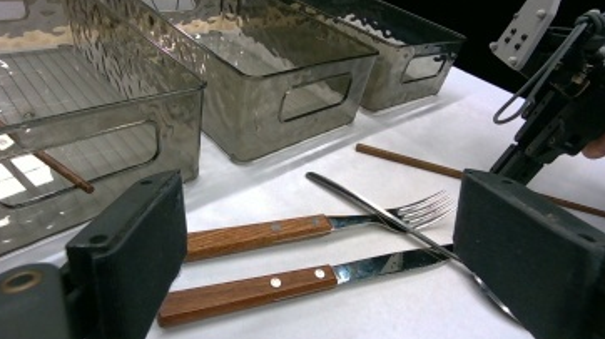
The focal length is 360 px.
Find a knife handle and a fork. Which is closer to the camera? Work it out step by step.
Knife handle: at (193, 304), depth: about 18.3 cm
Fork: at (219, 242), depth: about 21.4 cm
Depths: 18.3 < 21.4
Closer to the camera: knife handle
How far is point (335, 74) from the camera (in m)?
0.301
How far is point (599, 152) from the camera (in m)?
0.267
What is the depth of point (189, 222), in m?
0.234
